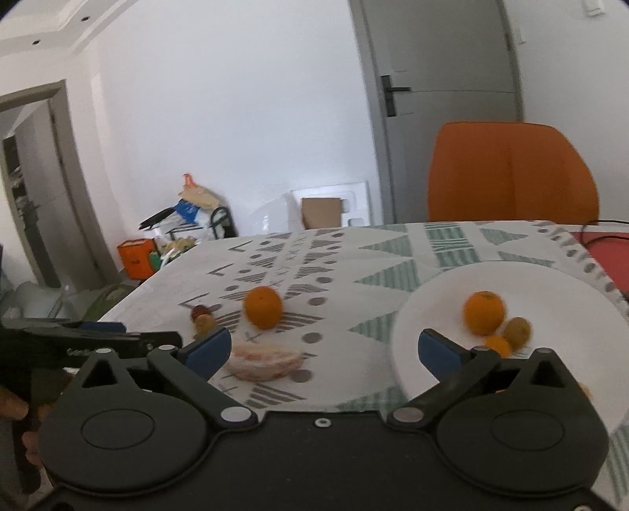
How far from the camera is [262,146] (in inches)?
66.26

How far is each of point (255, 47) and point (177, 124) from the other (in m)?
0.767

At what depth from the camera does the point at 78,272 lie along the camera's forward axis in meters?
2.118

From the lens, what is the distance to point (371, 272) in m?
0.352

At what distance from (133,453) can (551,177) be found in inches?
32.79

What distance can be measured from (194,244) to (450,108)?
5.917ft

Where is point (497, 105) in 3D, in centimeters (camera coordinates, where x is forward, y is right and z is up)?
(123.7, 95.3, 84.8)

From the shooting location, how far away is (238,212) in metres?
1.926

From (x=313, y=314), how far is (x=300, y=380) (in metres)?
0.084

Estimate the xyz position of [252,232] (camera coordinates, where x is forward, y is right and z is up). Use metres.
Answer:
(1.891, -0.466, 0.187)

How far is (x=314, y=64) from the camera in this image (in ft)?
4.531

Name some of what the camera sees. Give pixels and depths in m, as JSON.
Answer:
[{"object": "white plate", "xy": [550, 283], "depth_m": 0.215}]

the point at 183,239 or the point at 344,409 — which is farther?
the point at 183,239

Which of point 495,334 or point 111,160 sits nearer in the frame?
point 495,334

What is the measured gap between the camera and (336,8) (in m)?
1.179

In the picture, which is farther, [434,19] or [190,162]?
[190,162]

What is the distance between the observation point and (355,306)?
0.299 metres

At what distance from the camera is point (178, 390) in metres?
0.064
